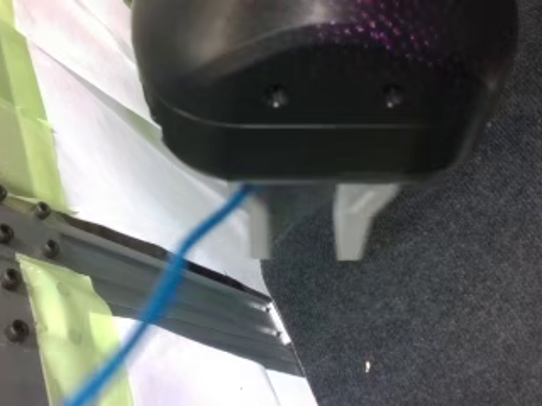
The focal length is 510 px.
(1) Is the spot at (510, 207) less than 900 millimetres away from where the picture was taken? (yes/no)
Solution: Yes
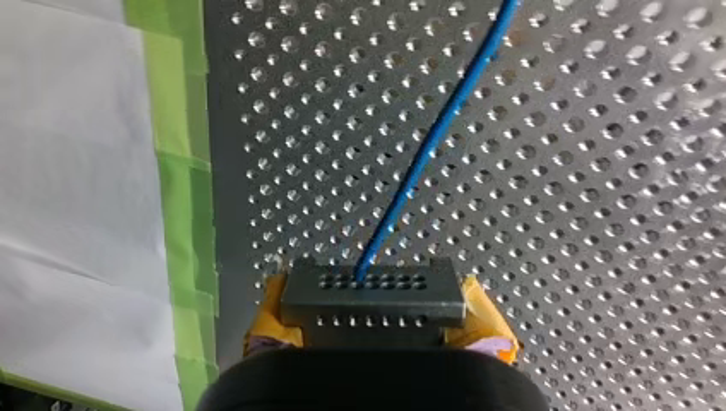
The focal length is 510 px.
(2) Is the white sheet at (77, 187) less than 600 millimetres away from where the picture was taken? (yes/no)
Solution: Yes
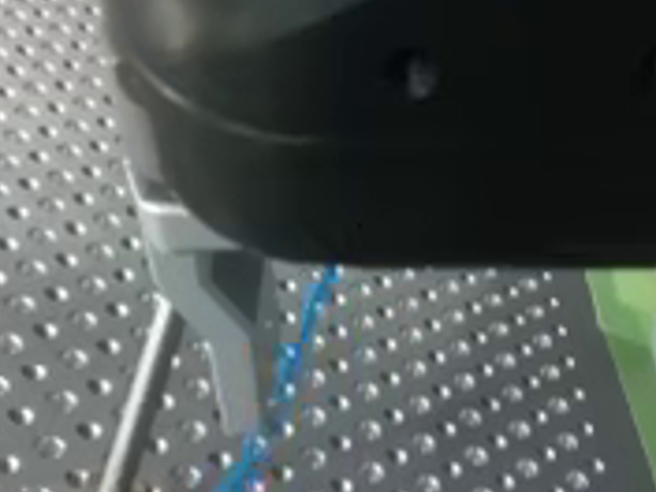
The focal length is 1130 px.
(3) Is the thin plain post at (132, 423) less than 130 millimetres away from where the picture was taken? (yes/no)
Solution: No
